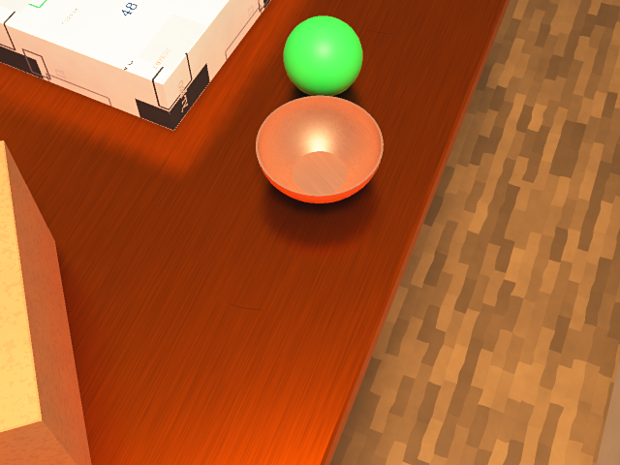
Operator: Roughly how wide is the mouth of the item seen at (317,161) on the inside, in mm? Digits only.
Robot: 81
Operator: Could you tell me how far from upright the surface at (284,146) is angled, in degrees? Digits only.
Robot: 45
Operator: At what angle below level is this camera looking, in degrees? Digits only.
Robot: 57
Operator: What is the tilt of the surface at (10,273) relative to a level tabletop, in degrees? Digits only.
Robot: 0
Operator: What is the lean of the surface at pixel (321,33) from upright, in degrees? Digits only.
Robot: 80
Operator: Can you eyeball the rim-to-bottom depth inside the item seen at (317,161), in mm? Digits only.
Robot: 32
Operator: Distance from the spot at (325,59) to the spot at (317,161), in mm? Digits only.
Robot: 69
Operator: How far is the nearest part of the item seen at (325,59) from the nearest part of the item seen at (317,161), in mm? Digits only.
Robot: 14
